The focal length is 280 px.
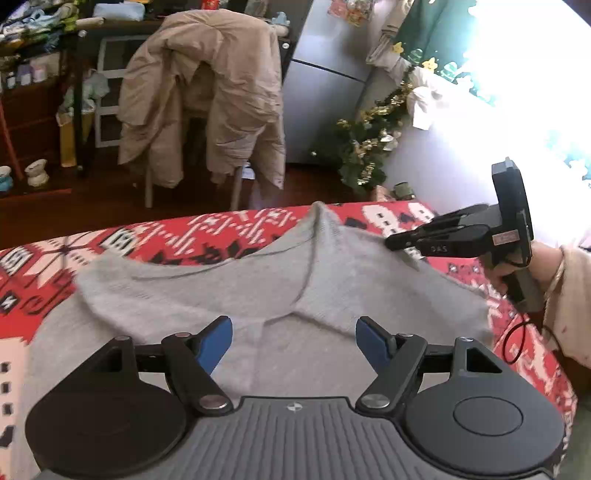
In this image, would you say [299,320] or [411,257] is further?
[411,257]

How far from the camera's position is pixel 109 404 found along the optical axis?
0.05 m

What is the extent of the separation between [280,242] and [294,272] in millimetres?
40

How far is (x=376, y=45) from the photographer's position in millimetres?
974

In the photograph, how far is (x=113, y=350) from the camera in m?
0.07

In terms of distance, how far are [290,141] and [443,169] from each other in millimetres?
809

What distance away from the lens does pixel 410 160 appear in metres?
1.25

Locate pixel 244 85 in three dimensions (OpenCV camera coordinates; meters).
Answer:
(-0.135, -0.456, 0.618)

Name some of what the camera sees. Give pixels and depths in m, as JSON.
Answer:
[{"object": "grey sweater", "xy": [281, 281], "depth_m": 0.248}]

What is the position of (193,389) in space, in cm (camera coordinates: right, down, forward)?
(-2.7, 3.5, 6.3)

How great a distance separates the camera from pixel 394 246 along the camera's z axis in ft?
1.10

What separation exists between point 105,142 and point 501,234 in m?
1.70

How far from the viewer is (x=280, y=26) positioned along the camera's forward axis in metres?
0.94

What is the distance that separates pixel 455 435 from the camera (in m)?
0.04

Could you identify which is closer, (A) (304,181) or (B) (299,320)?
(B) (299,320)

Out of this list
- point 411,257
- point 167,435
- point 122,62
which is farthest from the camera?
point 122,62

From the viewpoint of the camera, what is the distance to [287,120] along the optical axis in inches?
51.06

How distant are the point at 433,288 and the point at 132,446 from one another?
0.35m
